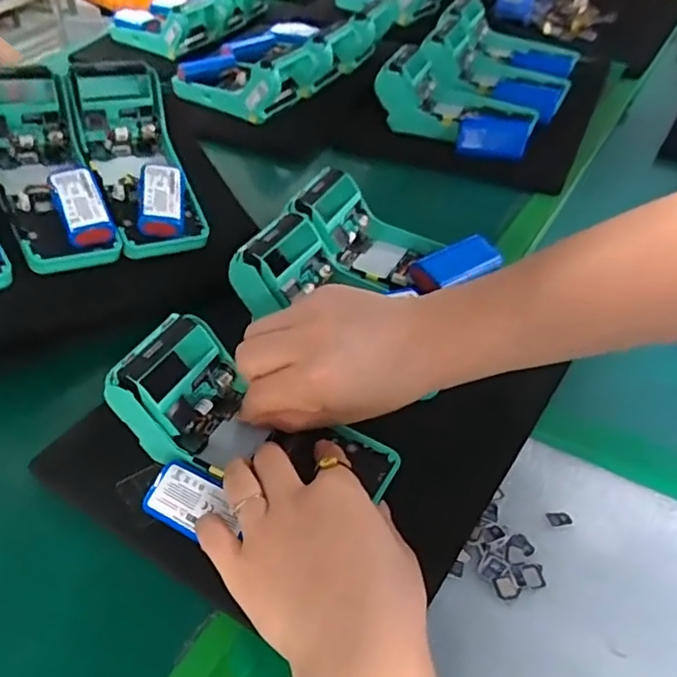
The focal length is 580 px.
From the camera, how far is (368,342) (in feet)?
1.062

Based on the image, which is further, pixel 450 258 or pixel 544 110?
pixel 544 110

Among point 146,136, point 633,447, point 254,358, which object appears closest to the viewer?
point 254,358

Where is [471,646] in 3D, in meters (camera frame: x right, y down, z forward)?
(0.072, 0.169, 0.305)

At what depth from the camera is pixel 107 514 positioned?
0.324 m

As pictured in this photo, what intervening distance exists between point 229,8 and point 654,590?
935 mm

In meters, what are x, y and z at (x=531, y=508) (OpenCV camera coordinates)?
(0.120, 0.111, 0.378)

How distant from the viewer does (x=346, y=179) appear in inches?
20.33

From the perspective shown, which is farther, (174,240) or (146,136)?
(146,136)

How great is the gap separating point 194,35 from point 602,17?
63.2 cm

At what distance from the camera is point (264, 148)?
28.14 inches

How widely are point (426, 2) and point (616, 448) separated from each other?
0.828 meters

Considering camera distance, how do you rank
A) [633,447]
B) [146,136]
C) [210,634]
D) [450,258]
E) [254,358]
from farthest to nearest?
[146,136] → [450,258] → [633,447] → [254,358] → [210,634]

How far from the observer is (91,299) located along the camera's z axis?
0.454 m

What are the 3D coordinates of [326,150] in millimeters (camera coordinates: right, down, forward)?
(-22, -203, 717)

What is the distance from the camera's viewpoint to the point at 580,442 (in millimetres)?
431

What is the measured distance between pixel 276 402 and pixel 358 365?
0.160 ft

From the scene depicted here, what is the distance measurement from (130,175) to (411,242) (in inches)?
9.50

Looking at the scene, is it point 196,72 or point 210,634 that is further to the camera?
point 196,72

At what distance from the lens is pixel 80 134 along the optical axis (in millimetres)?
497

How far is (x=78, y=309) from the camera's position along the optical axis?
17.61 inches

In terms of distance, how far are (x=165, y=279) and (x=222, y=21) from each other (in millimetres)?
619

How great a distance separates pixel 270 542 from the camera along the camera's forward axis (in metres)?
0.250
